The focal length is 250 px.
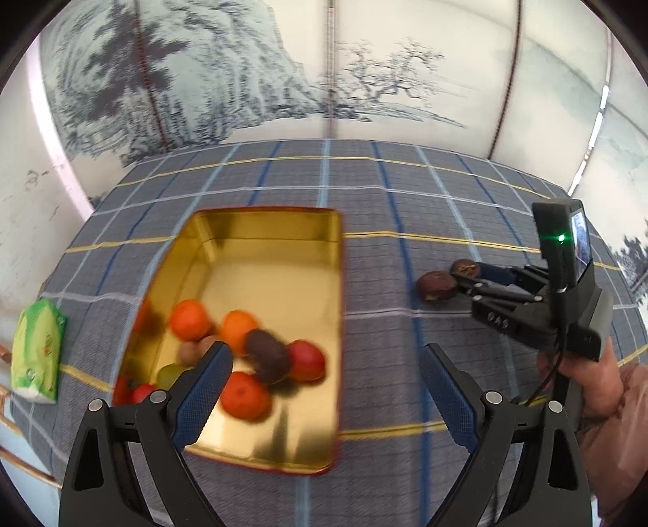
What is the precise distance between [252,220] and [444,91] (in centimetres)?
60.7

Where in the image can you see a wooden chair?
[6, 397]

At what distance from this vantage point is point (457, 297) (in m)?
0.241

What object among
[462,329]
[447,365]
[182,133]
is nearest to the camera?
[447,365]

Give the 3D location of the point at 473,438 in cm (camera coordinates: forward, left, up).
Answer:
(5.3, -4.5, -5.0)

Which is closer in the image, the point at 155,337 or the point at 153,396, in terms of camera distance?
the point at 153,396

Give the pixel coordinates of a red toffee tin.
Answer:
(336, 324)

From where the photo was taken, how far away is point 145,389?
14.9cm

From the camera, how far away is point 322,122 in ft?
1.897

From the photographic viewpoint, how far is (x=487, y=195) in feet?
1.239

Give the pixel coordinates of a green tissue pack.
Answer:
[36, 356]

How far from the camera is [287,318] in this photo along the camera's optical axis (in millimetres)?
228

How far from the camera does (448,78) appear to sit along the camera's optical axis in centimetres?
43.2

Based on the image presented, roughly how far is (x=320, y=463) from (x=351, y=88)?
710 millimetres

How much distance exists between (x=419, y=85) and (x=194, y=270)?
652mm

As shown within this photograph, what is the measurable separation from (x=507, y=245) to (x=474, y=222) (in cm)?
6.3

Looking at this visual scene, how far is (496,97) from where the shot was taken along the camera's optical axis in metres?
0.430

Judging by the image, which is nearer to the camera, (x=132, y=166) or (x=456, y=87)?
(x=456, y=87)

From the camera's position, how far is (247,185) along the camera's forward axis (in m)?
0.375

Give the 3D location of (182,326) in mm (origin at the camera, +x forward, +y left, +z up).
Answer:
(185, 122, -45)
